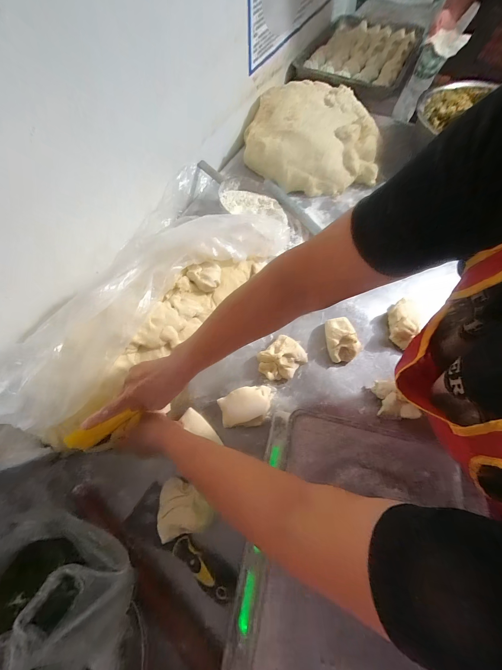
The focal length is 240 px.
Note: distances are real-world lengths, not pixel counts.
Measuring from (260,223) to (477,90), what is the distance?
891mm

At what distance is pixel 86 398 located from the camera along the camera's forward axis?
15.28 inches

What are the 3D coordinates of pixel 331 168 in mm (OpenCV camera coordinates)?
(229, -475, 693)

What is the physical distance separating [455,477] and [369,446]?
0.109 metres

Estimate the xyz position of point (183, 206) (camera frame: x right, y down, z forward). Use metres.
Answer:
(-0.185, -0.354, 0.669)

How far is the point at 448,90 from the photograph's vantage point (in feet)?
2.445

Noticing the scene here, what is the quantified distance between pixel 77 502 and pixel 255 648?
0.316 m

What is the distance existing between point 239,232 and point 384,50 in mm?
1182

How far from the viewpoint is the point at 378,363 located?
1.660ft

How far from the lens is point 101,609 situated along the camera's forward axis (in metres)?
0.289

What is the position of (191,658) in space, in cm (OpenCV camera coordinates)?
(-7.8, 42.6, 32.0)

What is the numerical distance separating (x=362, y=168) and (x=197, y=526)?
3.097 feet

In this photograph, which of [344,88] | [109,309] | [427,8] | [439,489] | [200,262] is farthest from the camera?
[427,8]

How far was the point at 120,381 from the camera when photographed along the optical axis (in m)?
0.418

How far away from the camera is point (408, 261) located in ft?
0.751

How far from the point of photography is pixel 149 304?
1.482 ft

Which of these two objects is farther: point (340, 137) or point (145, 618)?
point (340, 137)

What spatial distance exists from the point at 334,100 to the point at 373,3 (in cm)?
129.4

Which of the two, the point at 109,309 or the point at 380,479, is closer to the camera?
the point at 380,479

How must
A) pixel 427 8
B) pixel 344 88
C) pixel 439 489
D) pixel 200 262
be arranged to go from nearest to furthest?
1. pixel 439 489
2. pixel 200 262
3. pixel 344 88
4. pixel 427 8

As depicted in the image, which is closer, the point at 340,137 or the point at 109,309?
the point at 109,309

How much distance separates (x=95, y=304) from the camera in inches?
16.59

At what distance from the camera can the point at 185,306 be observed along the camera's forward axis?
1.567ft
